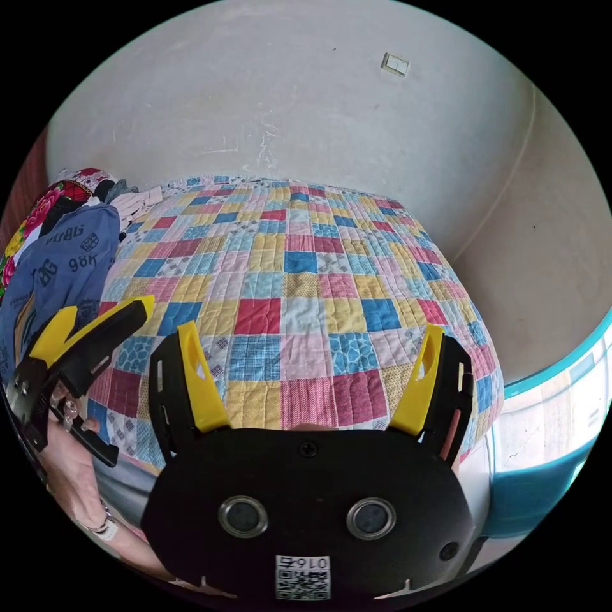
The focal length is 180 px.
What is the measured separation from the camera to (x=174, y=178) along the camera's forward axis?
0.504 m

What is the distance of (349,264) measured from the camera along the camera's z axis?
363 millimetres

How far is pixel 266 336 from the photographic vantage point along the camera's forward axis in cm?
24.4

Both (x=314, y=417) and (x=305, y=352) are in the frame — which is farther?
(x=305, y=352)

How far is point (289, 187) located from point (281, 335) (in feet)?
1.883

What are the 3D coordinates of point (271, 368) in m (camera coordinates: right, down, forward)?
(-0.046, 0.073, 0.219)

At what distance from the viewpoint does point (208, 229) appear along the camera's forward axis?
0.383 meters

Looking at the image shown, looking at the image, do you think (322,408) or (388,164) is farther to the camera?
(388,164)

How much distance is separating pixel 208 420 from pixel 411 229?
2.297 feet

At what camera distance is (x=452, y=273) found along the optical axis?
0.442 meters

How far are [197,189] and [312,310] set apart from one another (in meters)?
0.676

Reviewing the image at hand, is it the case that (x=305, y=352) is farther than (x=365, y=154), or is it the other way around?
(x=365, y=154)

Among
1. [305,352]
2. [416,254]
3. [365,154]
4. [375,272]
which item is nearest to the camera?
[305,352]

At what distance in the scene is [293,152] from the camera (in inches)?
20.28

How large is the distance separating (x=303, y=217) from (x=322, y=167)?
340mm

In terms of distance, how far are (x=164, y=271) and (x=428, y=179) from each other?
1.043 m

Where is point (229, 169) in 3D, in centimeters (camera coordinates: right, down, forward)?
(-31.4, -56.3, 54.1)

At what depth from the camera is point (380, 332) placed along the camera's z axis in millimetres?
274

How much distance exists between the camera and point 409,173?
22.39 inches

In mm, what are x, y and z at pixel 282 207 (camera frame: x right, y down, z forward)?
(-74, -305, 472)

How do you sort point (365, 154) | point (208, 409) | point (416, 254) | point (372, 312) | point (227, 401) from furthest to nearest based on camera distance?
point (365, 154)
point (416, 254)
point (372, 312)
point (227, 401)
point (208, 409)

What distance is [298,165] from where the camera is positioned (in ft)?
1.845

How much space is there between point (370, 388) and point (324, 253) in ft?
0.918
